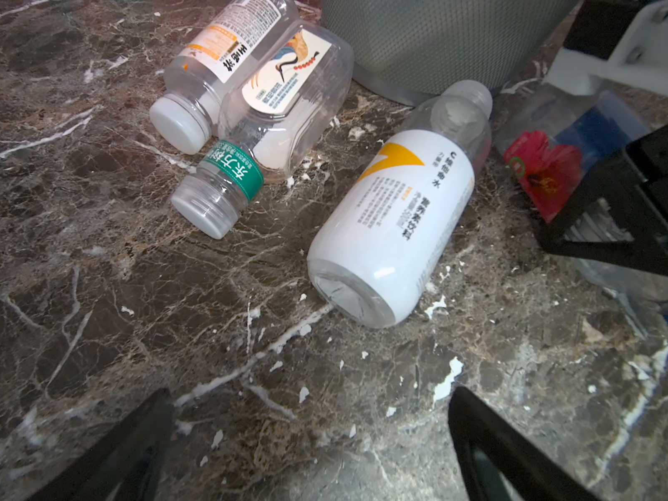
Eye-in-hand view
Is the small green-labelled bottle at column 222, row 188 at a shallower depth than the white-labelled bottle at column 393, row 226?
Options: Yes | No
No
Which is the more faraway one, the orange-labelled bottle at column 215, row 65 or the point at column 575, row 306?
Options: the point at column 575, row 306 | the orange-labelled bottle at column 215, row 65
the point at column 575, row 306
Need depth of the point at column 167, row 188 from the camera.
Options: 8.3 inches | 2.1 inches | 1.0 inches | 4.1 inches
8.3 inches
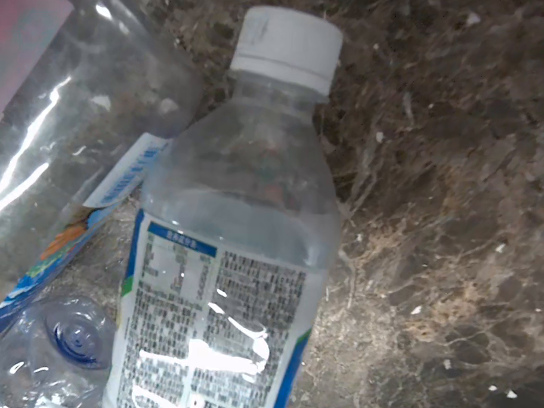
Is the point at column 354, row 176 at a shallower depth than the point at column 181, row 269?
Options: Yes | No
No
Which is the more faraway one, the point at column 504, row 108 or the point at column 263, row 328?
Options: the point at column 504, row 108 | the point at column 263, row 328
the point at column 504, row 108
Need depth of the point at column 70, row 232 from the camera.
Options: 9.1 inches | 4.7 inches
4.7 inches
